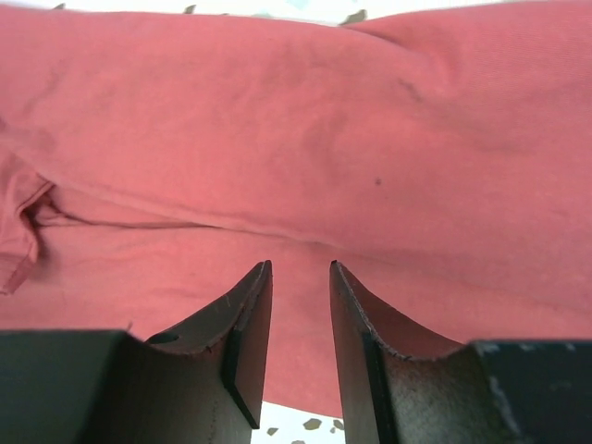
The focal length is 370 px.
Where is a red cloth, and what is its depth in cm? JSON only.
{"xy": [412, 148], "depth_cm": 18.6}
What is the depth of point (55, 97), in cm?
24.0
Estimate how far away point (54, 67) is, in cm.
23.5
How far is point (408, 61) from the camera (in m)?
0.177
